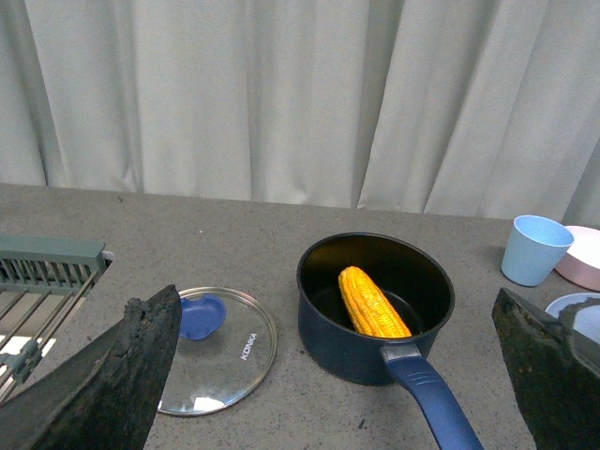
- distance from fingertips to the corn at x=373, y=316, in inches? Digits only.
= 12.2
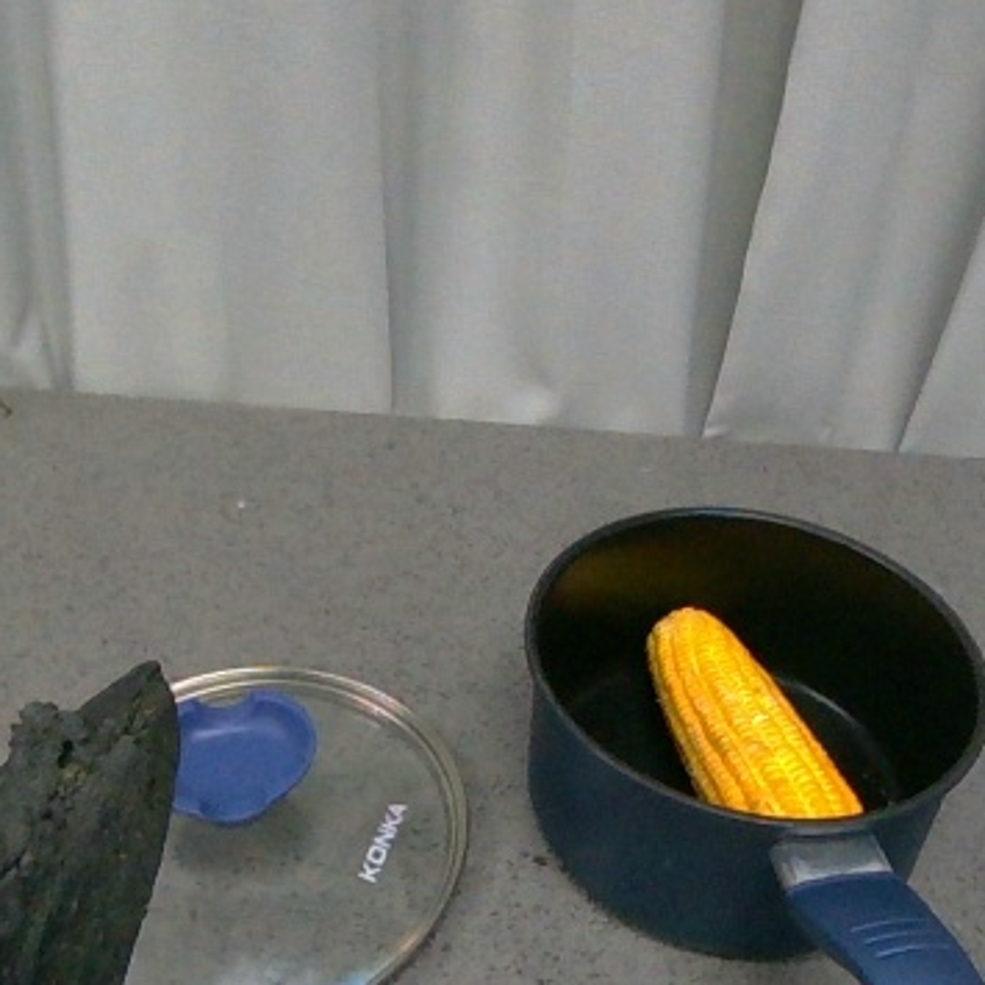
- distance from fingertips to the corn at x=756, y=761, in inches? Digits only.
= 12.3
